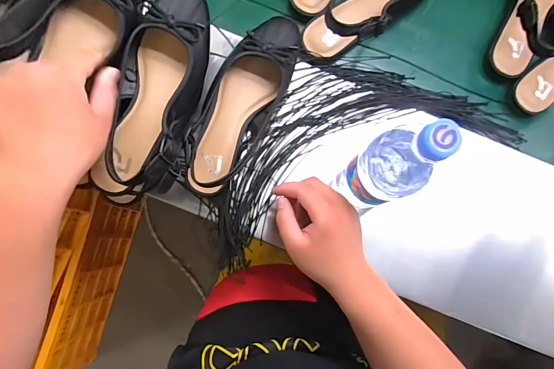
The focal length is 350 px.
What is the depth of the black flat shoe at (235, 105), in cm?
43.6
